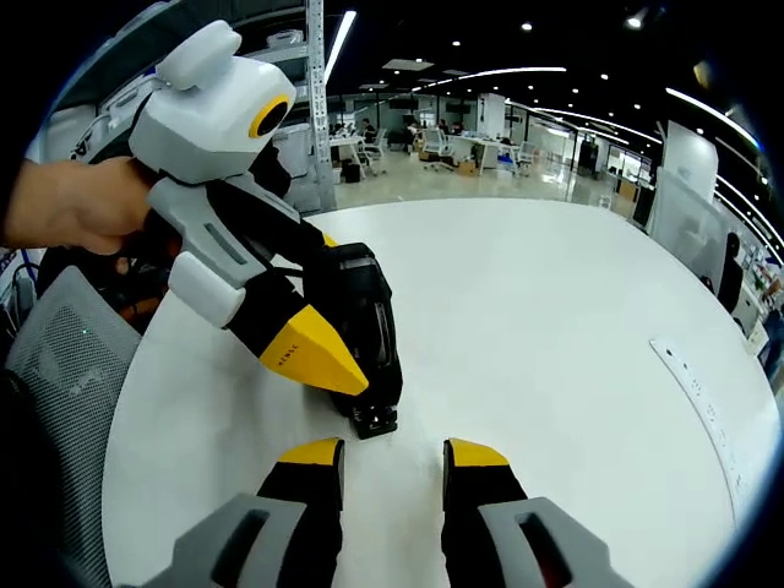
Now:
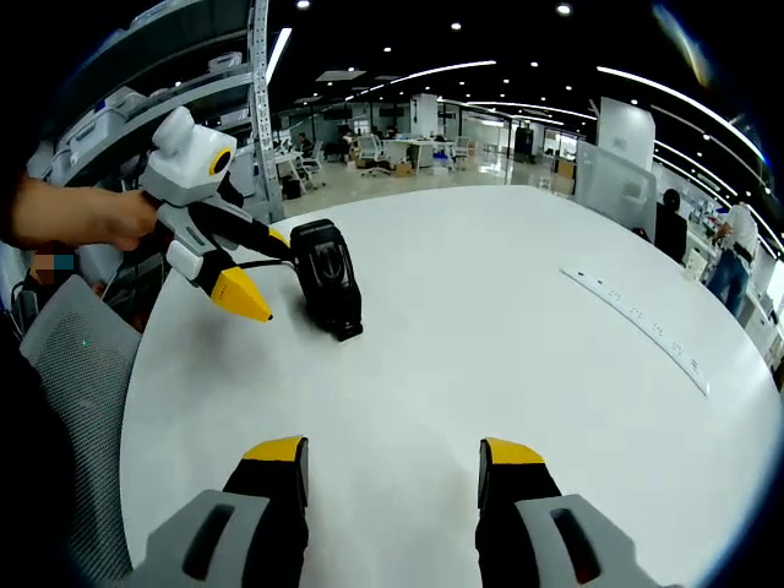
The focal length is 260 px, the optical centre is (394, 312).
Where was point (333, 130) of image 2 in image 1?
[398, 119]
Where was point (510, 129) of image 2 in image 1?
[575, 141]
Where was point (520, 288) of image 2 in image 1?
[609, 369]
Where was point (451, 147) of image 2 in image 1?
[516, 151]
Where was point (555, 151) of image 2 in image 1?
[618, 170]
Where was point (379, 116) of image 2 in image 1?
[445, 111]
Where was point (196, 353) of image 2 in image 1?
[185, 388]
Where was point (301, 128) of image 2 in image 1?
[366, 113]
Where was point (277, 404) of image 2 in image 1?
hidden
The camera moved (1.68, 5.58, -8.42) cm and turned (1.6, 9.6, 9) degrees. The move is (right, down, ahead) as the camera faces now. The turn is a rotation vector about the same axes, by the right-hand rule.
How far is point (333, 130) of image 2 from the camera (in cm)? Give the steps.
Match in image 1: (398, 119)
Lens distortion: too large to triangulate
Estimated depth ~ 470.3 cm
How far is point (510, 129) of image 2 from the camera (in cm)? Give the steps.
Match in image 1: (575, 141)
Lens distortion: too large to triangulate
Estimated depth ~ 448.2 cm
